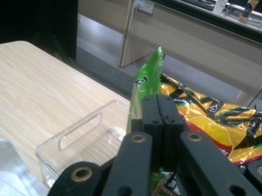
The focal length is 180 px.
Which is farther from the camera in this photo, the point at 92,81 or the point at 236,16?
the point at 236,16

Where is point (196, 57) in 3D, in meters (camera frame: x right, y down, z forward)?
(0.518, -0.322, 1.391)

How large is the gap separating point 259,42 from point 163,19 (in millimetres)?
821

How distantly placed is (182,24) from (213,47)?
29.1 centimetres

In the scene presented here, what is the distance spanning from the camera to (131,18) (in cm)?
150.9

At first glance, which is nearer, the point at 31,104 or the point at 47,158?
the point at 47,158

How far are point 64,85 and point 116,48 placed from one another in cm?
176.5

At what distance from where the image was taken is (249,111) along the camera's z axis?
0.18m

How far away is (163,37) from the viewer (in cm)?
146.1

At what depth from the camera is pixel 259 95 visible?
4.109 feet

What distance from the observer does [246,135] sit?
17.3cm

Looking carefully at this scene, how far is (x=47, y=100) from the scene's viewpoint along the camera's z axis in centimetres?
39.7

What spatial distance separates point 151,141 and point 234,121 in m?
0.15

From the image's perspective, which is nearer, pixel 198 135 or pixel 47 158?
pixel 198 135

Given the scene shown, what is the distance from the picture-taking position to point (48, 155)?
0.24m

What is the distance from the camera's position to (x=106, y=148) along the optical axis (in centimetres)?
33.0

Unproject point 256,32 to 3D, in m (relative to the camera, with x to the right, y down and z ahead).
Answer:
(0.524, -0.275, 0.712)

